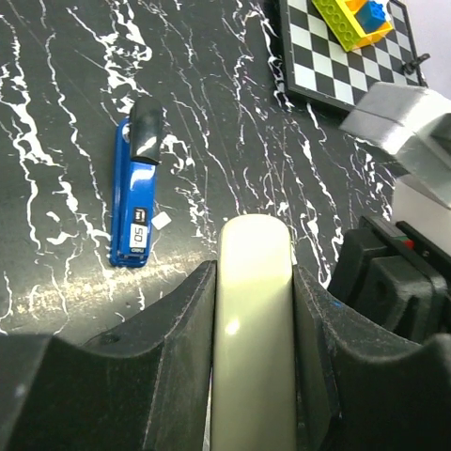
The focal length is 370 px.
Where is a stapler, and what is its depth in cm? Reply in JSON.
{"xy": [139, 131], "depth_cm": 31.8}
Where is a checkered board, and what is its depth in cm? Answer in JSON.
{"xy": [332, 75], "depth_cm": 54.3}
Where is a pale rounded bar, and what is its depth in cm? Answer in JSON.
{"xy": [254, 356], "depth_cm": 12.0}
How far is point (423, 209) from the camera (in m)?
0.147
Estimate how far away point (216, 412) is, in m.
0.115
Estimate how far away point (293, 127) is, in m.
0.501
